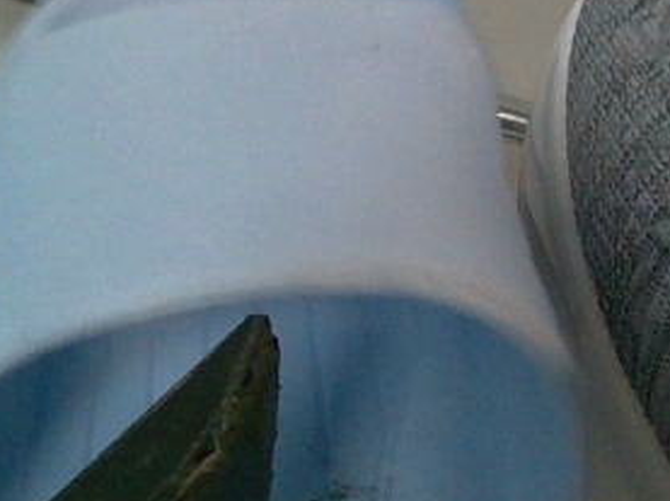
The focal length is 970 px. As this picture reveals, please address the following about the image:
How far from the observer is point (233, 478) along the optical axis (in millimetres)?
87

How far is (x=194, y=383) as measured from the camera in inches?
3.48

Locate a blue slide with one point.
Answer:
(226,294)

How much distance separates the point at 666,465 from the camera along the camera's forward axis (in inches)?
5.18

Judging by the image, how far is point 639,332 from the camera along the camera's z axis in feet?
0.44

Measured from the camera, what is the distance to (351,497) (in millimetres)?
162

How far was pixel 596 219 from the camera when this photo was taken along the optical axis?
145 millimetres
